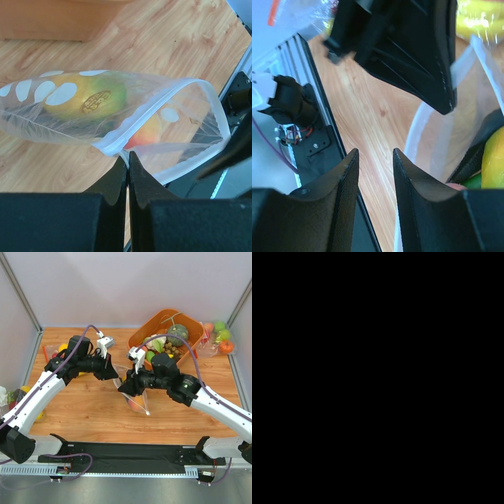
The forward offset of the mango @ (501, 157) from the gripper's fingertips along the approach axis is 0.04 m.
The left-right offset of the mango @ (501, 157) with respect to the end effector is 0.14 m right.
